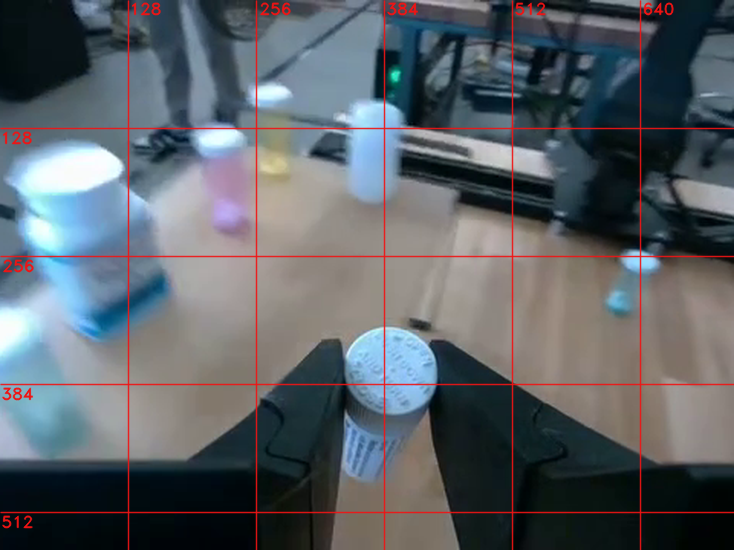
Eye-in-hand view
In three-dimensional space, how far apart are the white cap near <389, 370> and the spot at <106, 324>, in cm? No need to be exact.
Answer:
20 cm.
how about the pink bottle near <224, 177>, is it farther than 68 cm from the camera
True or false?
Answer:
False.
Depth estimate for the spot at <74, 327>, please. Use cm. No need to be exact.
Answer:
25 cm.
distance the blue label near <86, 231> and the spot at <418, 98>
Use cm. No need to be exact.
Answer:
191 cm.
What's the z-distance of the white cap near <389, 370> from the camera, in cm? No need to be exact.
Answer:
9 cm.
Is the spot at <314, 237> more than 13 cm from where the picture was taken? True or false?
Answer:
True.
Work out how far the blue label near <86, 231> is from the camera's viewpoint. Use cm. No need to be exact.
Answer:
21 cm.
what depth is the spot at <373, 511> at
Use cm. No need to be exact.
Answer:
33 cm.
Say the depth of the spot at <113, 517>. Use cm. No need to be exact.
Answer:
3 cm.
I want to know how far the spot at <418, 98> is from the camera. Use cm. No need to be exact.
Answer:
197 cm.
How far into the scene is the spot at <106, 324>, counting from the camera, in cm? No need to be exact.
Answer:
24 cm.
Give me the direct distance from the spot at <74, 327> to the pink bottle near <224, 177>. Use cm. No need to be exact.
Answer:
12 cm.
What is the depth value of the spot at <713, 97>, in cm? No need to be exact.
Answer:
291 cm.
